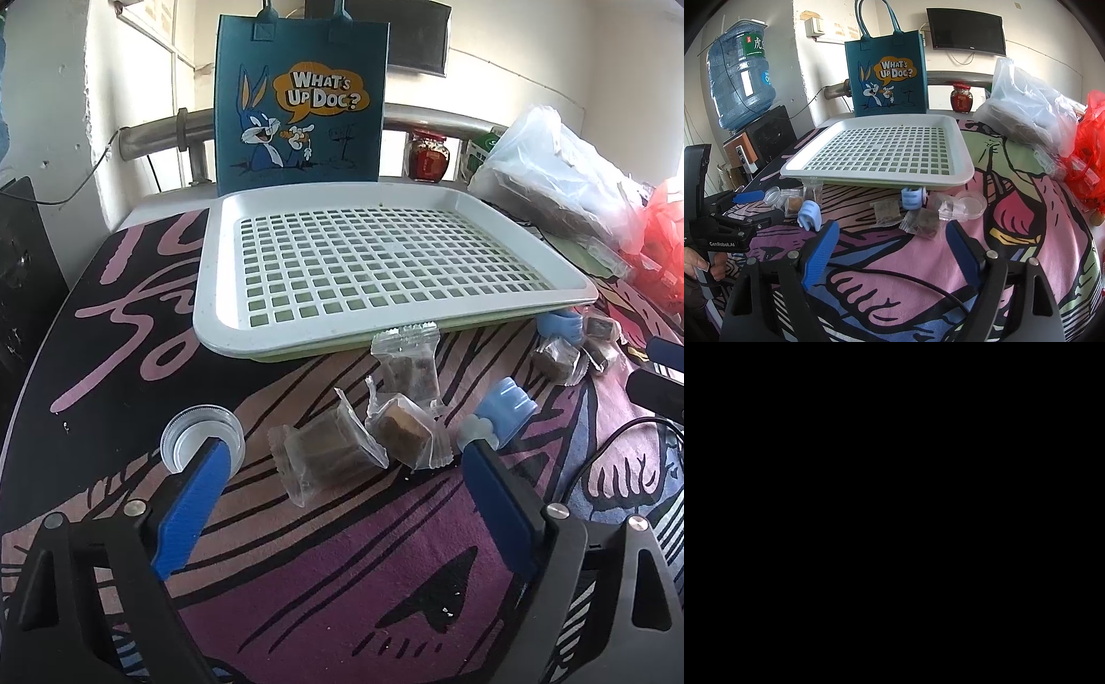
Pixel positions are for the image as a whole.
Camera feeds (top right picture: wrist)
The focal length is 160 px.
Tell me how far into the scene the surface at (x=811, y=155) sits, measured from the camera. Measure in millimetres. About 314 millimetres
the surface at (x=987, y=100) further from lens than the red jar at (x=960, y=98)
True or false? False
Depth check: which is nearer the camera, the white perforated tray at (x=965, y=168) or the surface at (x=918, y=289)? The surface at (x=918, y=289)
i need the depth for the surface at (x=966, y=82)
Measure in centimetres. About 46.6 centimetres
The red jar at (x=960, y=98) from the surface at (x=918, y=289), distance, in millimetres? About 544 millimetres
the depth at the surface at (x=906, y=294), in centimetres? About 11.4 centimetres
